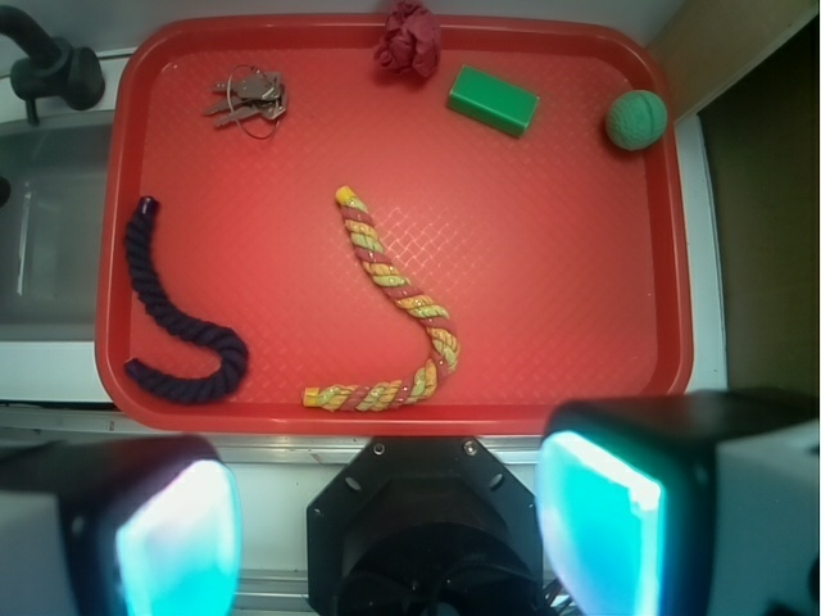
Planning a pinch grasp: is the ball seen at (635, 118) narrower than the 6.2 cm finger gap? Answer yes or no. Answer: yes
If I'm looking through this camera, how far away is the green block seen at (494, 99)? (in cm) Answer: approximately 30 cm
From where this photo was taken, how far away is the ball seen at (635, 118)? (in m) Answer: approximately 0.29 m
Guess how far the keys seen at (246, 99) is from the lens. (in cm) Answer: approximately 31 cm
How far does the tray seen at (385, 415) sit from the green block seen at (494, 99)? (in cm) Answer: approximately 24 cm
